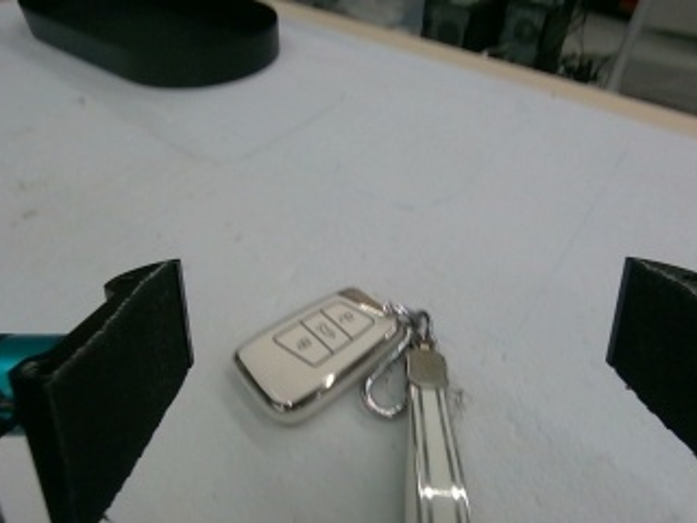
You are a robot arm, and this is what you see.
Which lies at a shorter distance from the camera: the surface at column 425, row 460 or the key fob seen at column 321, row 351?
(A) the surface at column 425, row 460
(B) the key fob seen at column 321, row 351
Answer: (A) the surface at column 425, row 460
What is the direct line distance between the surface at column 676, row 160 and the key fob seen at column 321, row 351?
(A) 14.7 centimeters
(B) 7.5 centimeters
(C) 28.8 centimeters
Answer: (C) 28.8 centimeters
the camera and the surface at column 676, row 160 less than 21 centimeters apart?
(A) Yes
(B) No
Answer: (B) No
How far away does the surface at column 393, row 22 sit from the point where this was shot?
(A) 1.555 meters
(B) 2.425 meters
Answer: (B) 2.425 meters
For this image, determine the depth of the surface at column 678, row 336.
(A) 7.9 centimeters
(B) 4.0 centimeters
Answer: (A) 7.9 centimeters
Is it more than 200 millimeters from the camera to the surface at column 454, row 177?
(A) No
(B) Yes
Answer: (B) Yes
